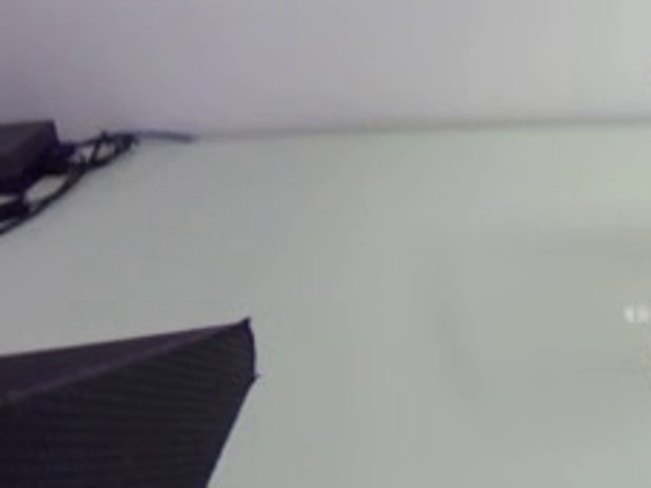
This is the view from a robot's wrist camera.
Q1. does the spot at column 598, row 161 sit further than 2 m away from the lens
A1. no

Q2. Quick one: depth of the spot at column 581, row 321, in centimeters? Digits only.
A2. 44

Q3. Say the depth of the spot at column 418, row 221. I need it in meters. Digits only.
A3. 0.60

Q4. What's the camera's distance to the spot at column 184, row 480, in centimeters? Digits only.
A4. 9

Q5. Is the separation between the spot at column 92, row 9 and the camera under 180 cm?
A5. yes

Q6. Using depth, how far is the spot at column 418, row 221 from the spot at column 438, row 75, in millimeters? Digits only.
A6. 243

